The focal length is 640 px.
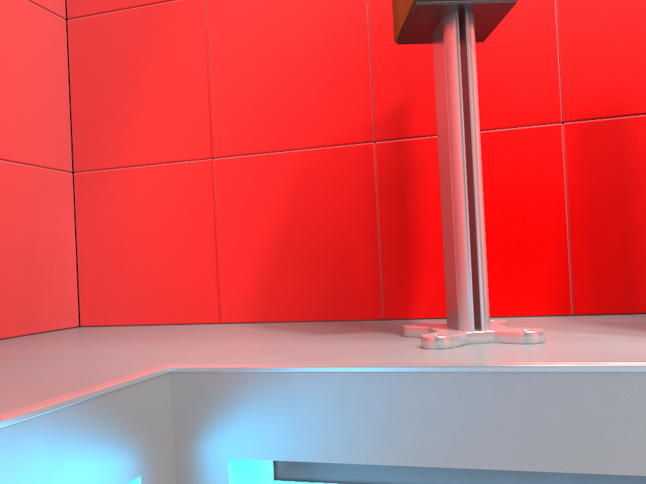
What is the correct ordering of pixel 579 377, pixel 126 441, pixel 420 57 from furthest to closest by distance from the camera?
pixel 420 57 → pixel 126 441 → pixel 579 377

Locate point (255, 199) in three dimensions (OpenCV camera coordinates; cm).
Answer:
(-20, -13, 191)

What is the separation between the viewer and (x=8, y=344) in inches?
64.2

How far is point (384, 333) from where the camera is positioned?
145 centimetres

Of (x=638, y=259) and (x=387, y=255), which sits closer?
(x=638, y=259)

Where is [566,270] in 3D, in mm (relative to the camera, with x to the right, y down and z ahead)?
(629, 75, 1645)

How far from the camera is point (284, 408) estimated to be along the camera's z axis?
1028 mm

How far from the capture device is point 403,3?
1285mm

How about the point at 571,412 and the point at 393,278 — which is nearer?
the point at 571,412

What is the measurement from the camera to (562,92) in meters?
1.66

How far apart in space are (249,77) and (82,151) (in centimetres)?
62

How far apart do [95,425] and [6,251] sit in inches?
43.4

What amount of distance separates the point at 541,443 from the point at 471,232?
0.46m

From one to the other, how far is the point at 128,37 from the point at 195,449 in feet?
4.74

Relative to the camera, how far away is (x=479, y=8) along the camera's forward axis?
1.23m

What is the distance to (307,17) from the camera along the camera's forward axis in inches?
73.7

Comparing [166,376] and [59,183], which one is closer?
[166,376]

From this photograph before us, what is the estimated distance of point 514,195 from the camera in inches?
66.4

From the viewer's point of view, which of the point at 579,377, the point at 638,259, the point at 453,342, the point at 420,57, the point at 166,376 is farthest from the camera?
the point at 420,57

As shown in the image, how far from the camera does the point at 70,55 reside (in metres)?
2.11

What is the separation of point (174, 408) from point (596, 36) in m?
1.36

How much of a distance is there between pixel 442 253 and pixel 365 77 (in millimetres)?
540

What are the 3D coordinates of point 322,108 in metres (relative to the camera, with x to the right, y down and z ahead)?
(0.00, -0.38, 1.85)
